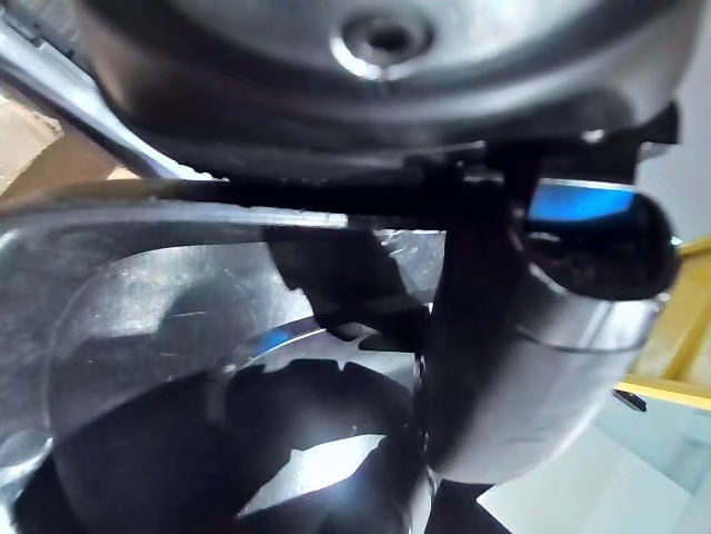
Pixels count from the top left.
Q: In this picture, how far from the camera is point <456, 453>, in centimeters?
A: ~7.0cm.
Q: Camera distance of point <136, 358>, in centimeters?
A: ~9.4cm.
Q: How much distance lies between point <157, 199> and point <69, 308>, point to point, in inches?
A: ~1.9in.
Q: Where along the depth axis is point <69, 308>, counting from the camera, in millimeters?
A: ~84mm.
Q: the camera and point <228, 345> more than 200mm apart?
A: No.
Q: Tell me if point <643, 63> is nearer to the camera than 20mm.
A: No.
